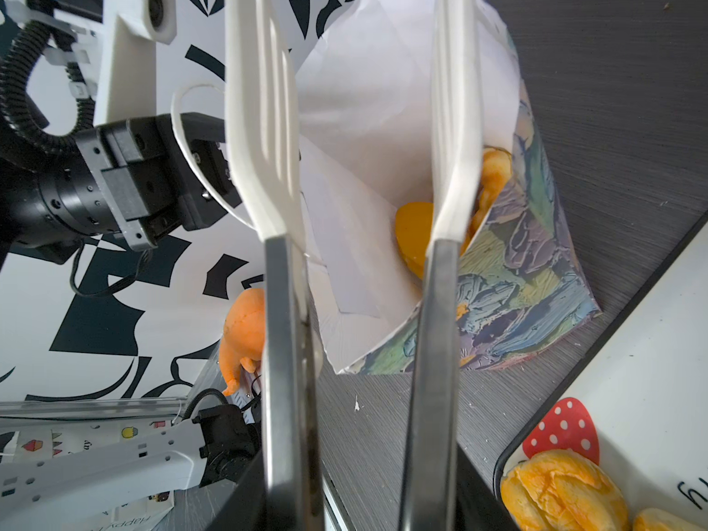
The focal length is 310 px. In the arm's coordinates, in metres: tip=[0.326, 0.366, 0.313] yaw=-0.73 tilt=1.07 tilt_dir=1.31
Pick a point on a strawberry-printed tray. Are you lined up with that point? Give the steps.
Strawberry-printed tray: pixel (687, 402)
Where the gripper would land, going straight down: (546, 416)
Error right in the image ≈ 0.102 m
Error up in the image ≈ 0.011 m
Image right, in the arm's axes = (cos(yaw), sin(yaw)) = (cos(-0.73), sin(-0.73)) = (0.745, -0.667)
Image up, in the arm's axes = (-sin(yaw), cos(yaw)) = (0.667, 0.745)
Move = error right * image right + error up * image up = 0.102 * (0.745, -0.667) + 0.011 * (0.667, 0.745) = (0.083, -0.060) m
New position = tip + move = (0.326, 0.366) + (0.083, -0.060) = (0.409, 0.306) m
Distance to move = sqrt(0.083^2 + (-0.060)^2) = 0.102 m
Lined up (within 0.02 m)? 0.102 >= 0.02, so no
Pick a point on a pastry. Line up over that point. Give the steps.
Pastry: pixel (571, 499)
Where the gripper would land, going straight down: (546, 416)
Error right in the image ≈ 0.012 m
Error up in the image ≈ -0.054 m
Image right, in the arm's axes = (cos(yaw), sin(yaw)) = (cos(-0.73), sin(-0.73)) = (0.745, -0.667)
Image up, in the arm's axes = (-sin(yaw), cos(yaw)) = (0.667, 0.745)
Move = error right * image right + error up * image up = 0.012 * (0.745, -0.667) + (-0.054) * (0.667, 0.745) = (-0.027, -0.048) m
New position = tip + move = (0.326, 0.366) + (-0.027, -0.048) = (0.299, 0.318) m
Distance to move = sqrt((-0.027)^2 + (-0.048)^2) = 0.055 m
Already lined up (within 0.02 m)? 0.055 >= 0.02, so no
